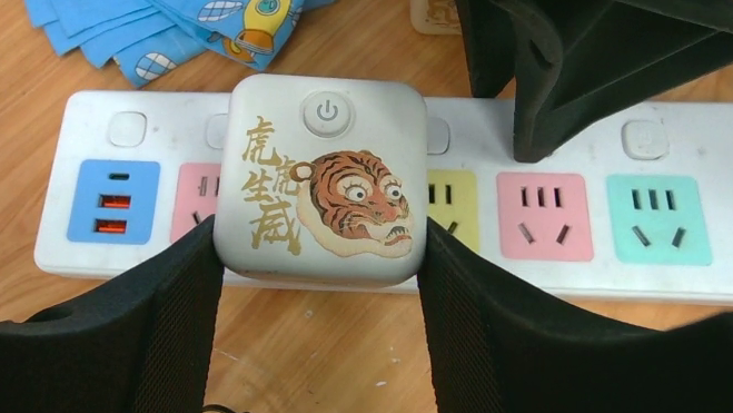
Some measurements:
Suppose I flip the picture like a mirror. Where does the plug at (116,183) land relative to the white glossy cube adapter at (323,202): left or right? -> right
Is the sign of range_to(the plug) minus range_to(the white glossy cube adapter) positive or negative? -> positive
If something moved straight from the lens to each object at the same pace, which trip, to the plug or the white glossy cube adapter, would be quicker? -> the white glossy cube adapter
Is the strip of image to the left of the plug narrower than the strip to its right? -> yes
